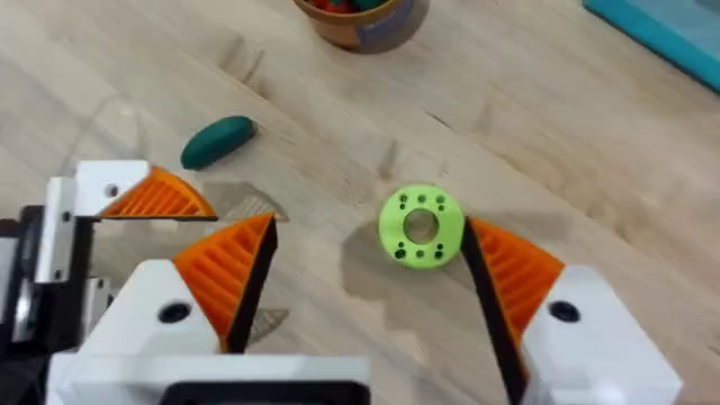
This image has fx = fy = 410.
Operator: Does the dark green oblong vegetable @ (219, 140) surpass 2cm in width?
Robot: yes
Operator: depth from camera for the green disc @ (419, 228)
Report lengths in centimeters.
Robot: 42.8cm
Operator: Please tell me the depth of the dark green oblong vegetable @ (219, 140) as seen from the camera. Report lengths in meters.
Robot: 0.409m
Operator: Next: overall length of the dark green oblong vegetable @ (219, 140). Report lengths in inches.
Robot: 3.3in
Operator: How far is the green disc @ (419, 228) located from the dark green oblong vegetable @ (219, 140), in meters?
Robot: 0.221m
